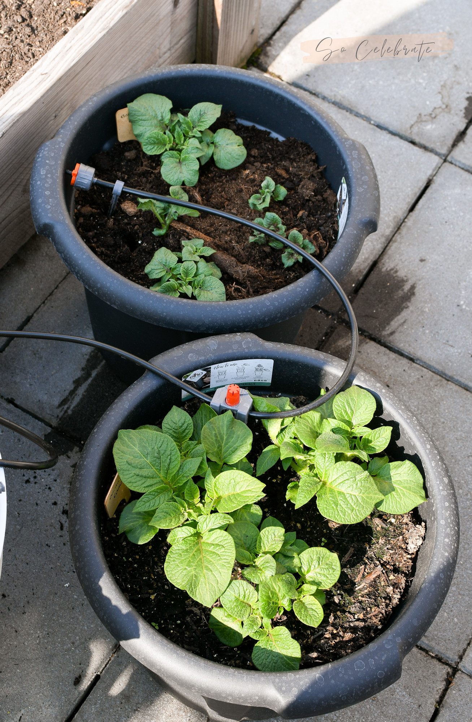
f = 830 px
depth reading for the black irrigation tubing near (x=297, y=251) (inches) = 36.8
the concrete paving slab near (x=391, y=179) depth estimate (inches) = 52.2
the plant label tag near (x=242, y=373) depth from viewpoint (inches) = 35.0
